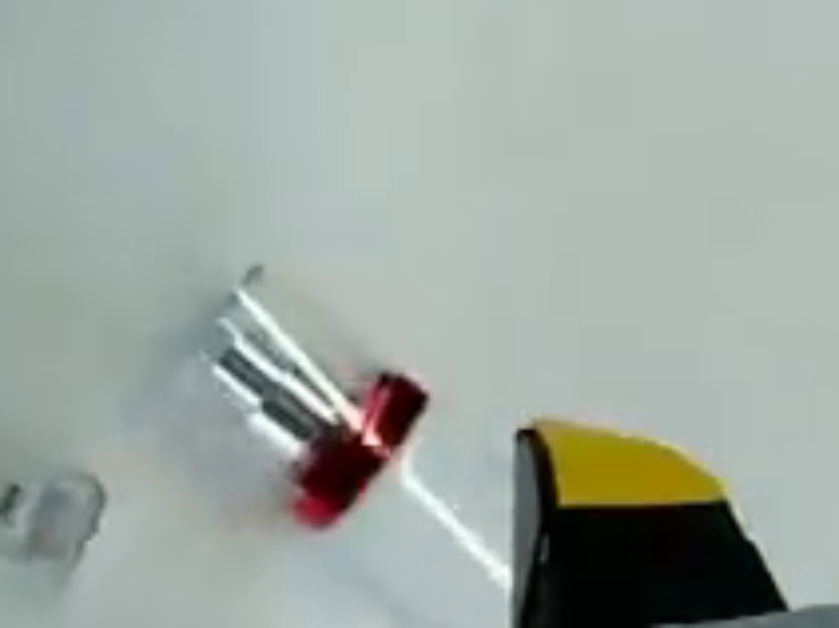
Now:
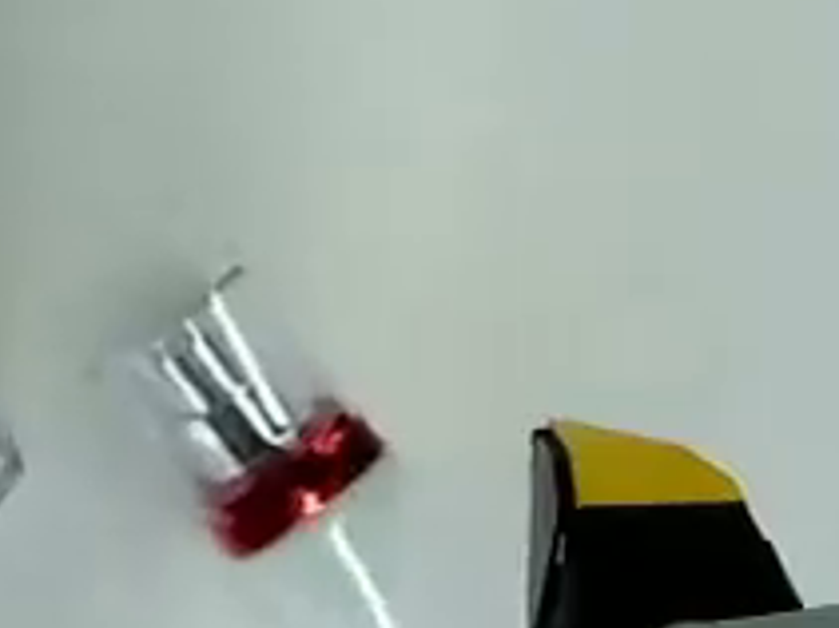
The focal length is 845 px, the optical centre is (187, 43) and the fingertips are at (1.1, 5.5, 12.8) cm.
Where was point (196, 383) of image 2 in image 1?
[244, 379]
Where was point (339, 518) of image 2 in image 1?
[408, 463]
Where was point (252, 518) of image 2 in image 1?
[323, 490]
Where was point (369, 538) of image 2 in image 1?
[440, 472]
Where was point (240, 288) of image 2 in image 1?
[263, 283]
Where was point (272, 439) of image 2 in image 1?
[325, 413]
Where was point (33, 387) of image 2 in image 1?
[98, 416]
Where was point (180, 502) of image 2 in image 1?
[253, 492]
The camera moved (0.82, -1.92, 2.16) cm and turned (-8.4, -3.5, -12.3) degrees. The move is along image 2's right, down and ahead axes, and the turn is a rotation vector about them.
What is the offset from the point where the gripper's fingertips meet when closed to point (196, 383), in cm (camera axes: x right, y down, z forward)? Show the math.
Match in image 1: (244, 379)
Lens distortion: noticeable, but triangulation still works here
Without the rotation = (244, 379) rotated by (8.4, 3.5, 12.3) degrees = (235, 254)
Parallax in y = 254 − 383 = -129 px
Pixels from centre = 254 − 43 = 211 px
Depth = (focal length × move down − pixels from centre × move ahead) / parallax = (845 × (-1.92) − 211 × 2.16) / (-129) = (-1622.4 − 455.76) / (-129) = -2078.16 / (-129) = 16.1 cm
Right of the camera ≈ 0.2 cm
Down from the camera ≈ 6.9 cm
From the fingertips = (right, down, depth) − fingertips = (0.2, 6.9, 16.1) − (1.1, 5.5, 12.8) = (-0.9, 1.4, 3.3) cm
Is that point where the fingertips would close? no
